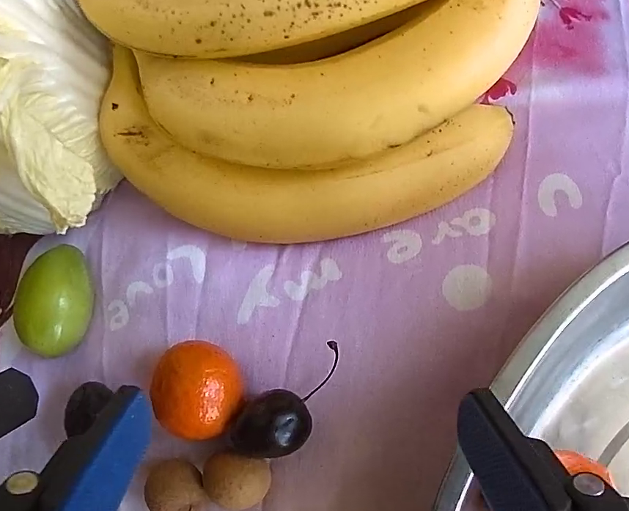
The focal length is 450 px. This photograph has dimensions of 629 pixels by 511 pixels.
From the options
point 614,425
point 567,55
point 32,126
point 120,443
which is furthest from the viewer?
point 567,55

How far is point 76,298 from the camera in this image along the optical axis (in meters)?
0.17

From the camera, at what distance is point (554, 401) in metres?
0.14

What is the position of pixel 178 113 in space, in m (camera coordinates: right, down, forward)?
(-0.044, -0.047, 0.138)

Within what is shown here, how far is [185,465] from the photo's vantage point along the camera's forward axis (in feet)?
0.49

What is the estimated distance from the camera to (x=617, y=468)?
0.13 metres

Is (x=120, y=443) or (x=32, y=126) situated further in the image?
(x=32, y=126)

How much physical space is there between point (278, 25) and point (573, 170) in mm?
134

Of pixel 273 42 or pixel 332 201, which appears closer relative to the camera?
pixel 273 42

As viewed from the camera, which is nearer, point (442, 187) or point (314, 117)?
point (314, 117)

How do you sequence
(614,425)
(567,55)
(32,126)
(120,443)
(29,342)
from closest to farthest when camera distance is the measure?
(120,443), (32,126), (614,425), (29,342), (567,55)

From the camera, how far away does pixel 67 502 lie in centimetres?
6.1

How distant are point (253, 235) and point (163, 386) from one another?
0.07m

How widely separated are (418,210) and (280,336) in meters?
0.07

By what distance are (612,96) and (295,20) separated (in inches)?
6.32

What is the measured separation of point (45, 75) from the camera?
119mm

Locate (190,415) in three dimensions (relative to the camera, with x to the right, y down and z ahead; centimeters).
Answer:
(-4.2, 5.4, 14.2)

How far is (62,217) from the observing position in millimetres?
122

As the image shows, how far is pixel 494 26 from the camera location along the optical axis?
130 mm

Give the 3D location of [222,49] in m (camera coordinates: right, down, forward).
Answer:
(-0.028, -0.064, 0.126)

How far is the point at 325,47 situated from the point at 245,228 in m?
0.07

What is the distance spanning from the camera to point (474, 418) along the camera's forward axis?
9.6 centimetres

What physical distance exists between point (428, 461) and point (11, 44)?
0.19 metres
